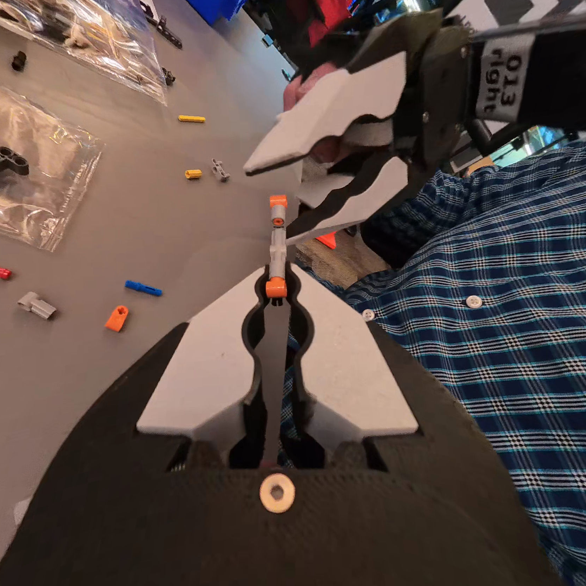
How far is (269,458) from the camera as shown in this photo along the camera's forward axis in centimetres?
21.6

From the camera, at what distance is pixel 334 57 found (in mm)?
160

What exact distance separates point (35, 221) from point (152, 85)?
19.1 centimetres

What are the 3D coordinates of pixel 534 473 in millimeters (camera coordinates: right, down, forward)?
(131, 99, 160)

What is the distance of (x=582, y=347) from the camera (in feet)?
0.579

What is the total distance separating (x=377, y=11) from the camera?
1.802 m

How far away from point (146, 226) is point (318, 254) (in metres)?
1.685

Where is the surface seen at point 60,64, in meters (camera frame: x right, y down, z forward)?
(-0.189, -0.185, 0.223)

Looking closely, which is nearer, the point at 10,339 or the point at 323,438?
the point at 323,438

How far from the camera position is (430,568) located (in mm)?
42

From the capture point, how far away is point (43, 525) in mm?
46

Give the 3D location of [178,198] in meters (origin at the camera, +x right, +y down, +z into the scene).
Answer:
(-0.106, -0.086, 0.256)

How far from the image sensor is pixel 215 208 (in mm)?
286

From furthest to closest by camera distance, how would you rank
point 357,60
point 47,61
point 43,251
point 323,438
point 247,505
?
point 47,61 → point 43,251 → point 357,60 → point 323,438 → point 247,505

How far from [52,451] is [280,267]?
0.144 metres

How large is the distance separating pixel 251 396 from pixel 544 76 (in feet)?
0.680

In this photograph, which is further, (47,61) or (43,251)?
(47,61)

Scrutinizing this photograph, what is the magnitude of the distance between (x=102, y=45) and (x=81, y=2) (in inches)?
1.83

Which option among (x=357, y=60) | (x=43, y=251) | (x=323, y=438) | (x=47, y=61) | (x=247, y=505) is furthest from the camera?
(x=47, y=61)

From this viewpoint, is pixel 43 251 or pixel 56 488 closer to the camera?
pixel 56 488

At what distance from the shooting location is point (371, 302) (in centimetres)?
27.2

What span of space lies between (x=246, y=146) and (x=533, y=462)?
41.1 cm

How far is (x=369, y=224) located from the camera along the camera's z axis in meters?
0.405
